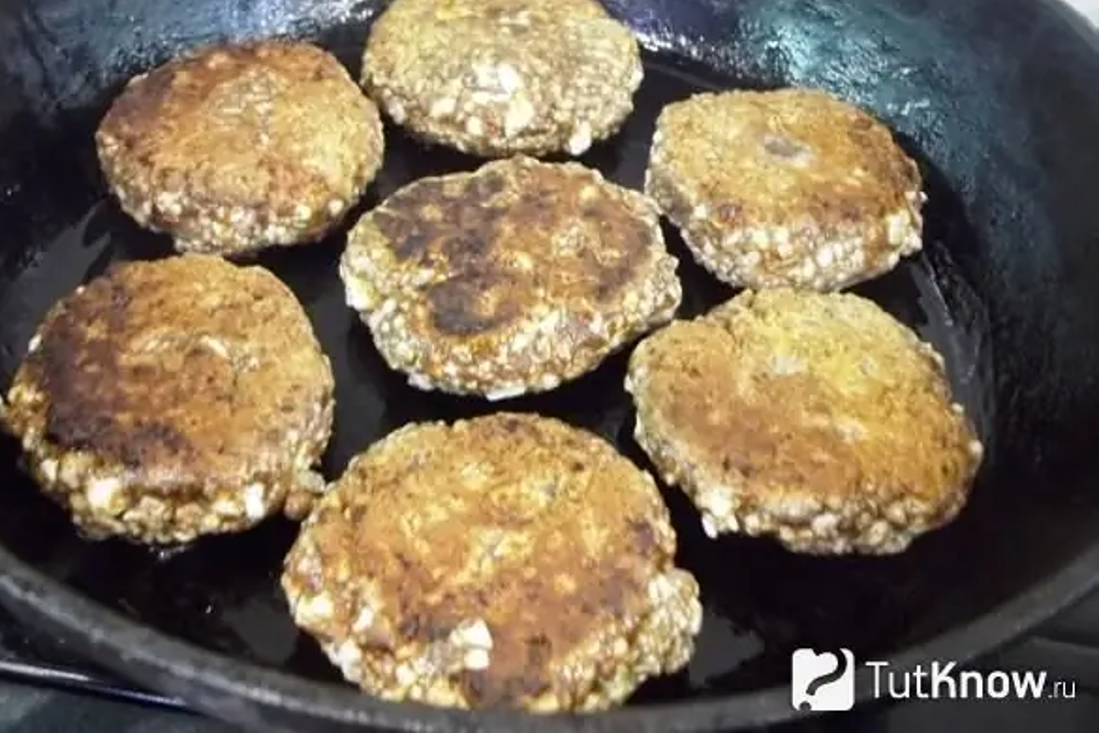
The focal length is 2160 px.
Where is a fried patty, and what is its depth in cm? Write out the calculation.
Pixel: (493, 568)
Edges: (290, 553), (696, 587)
Size in the image = sqrt((696 - 290)^2 + (587 - 553)^2) = 407 px
Actual size: about 8.8 cm
Distance from the camera = focal length * actual size / size in the image = 2160 * 8.8 / 407 = 46.7 cm
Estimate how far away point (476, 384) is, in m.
0.523
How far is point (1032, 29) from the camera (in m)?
0.567
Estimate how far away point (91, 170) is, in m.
0.579
